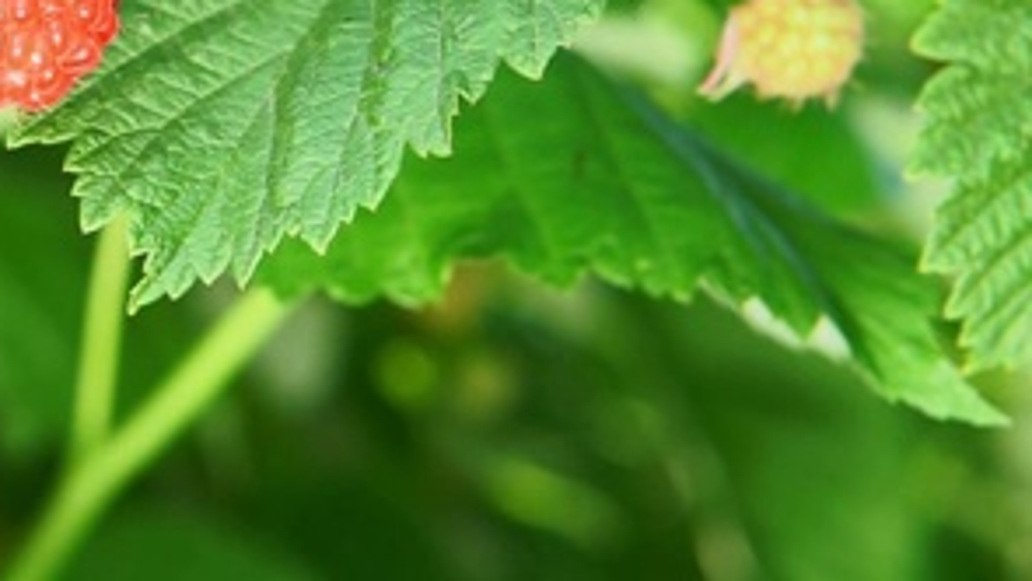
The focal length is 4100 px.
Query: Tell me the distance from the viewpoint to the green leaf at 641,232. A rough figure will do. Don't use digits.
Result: thirty-six centimetres
